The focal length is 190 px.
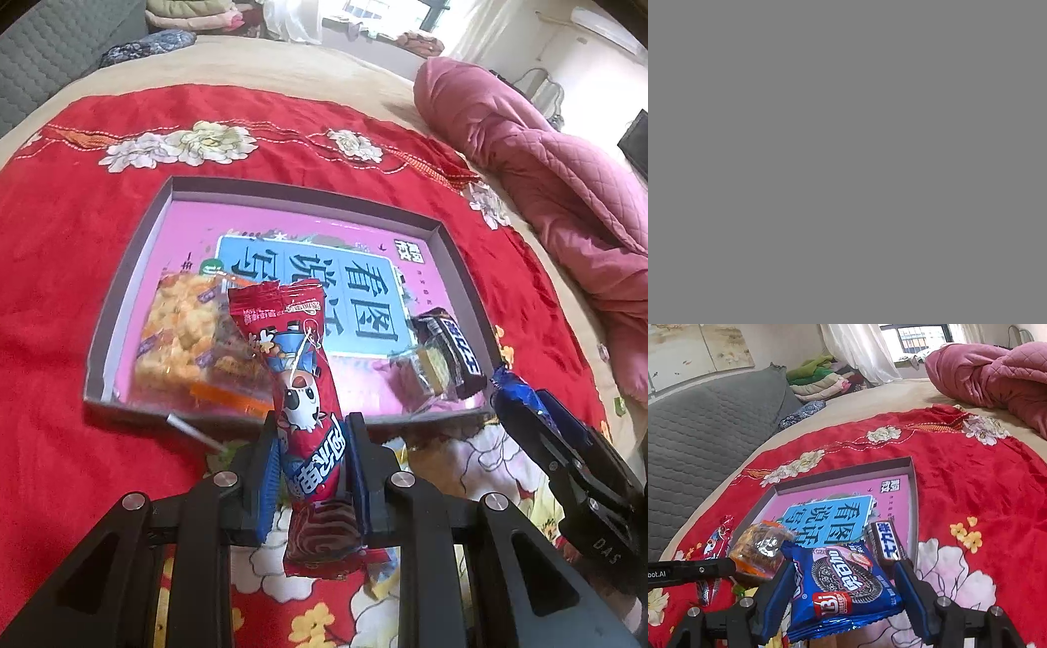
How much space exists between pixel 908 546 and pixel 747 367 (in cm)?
195.2

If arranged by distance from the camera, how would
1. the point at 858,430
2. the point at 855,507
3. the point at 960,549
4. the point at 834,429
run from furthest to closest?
the point at 834,429 → the point at 858,430 → the point at 855,507 → the point at 960,549

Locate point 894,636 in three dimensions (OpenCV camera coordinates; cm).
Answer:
(4.0, 12.2, 11.9)

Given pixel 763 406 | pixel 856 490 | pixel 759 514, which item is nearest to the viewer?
pixel 856 490

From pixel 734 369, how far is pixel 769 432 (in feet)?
2.65

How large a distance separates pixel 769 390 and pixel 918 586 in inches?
64.89

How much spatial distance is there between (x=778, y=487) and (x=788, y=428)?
820 millimetres

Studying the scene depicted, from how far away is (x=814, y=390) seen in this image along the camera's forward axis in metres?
1.73

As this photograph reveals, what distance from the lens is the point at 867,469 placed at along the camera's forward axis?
336mm

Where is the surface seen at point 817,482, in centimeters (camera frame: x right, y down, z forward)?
(-5.8, -0.7, 37.8)

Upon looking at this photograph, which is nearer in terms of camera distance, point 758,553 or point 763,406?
point 758,553

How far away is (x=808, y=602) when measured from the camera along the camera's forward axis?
0.262ft

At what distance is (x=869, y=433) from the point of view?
1.692ft

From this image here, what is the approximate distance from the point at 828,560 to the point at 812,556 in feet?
0.03

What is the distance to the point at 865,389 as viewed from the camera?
1.56 m

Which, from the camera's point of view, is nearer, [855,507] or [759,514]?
[855,507]

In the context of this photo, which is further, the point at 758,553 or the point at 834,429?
the point at 834,429

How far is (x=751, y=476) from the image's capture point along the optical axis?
0.59m

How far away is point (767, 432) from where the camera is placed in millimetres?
1177

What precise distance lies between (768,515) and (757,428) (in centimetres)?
94.8

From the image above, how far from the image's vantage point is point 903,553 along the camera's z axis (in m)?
0.17

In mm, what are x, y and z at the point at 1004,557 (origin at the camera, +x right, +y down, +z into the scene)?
(160, 64, 136)

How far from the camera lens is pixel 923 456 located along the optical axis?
13.73 inches
